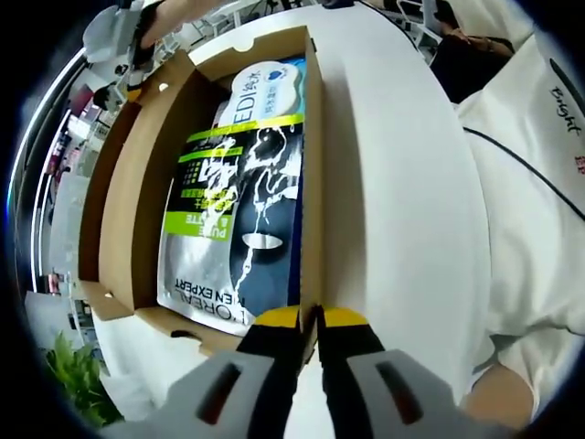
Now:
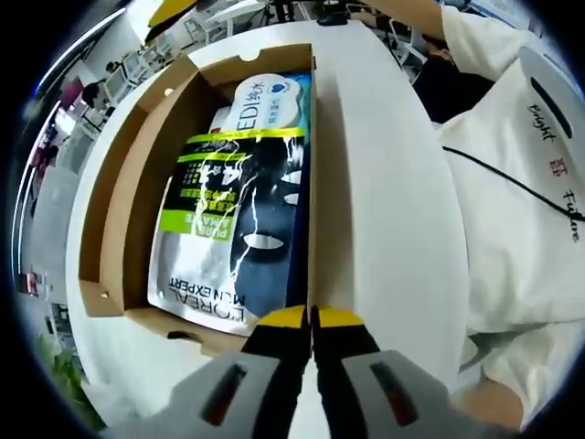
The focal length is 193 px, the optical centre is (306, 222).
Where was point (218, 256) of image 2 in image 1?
[218, 257]
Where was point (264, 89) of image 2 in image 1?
[261, 77]
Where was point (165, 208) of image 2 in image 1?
[169, 210]
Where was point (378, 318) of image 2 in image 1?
[392, 317]
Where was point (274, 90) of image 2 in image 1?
[271, 77]
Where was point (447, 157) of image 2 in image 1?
[466, 139]
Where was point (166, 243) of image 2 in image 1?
[170, 245]
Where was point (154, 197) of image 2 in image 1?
[158, 199]
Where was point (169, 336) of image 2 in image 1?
[172, 334]
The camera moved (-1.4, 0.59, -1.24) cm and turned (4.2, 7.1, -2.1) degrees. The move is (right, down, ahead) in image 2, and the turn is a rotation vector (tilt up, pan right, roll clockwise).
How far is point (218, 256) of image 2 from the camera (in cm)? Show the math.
Match in image 1: (218, 257)
Lens distortion: too large to triangulate
Depth ≈ 12.1 cm
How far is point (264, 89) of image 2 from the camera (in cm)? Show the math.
Match in image 1: (261, 77)
Lens distortion: too large to triangulate
Depth ≈ 16.2 cm
